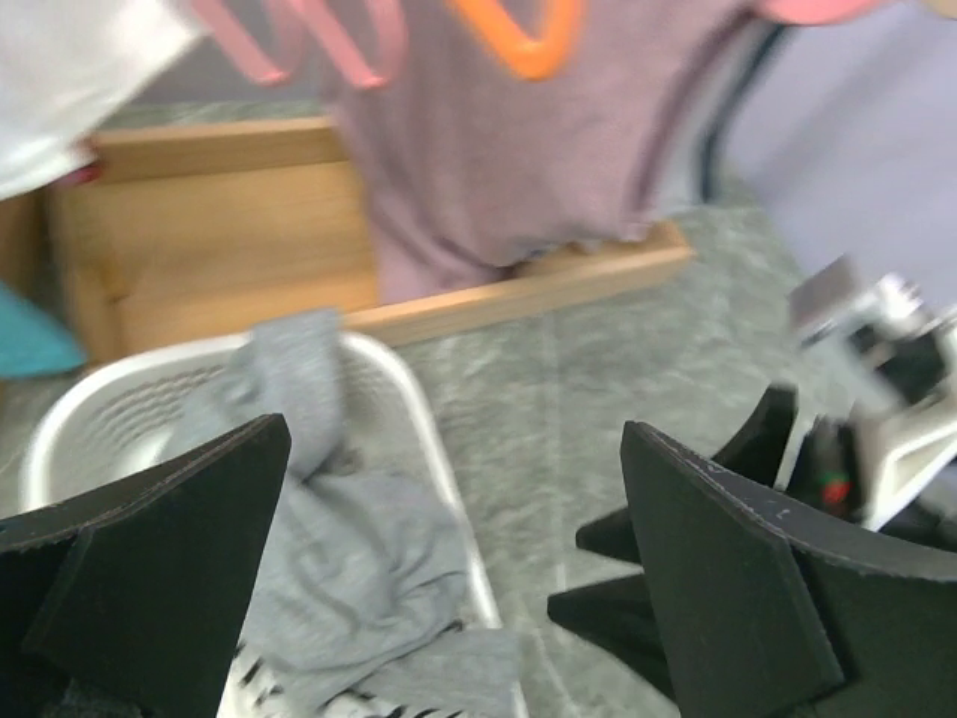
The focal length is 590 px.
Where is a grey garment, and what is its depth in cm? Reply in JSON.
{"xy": [364, 579], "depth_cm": 32.8}
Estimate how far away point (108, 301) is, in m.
0.461
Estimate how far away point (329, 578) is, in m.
0.320
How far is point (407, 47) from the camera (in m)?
0.420
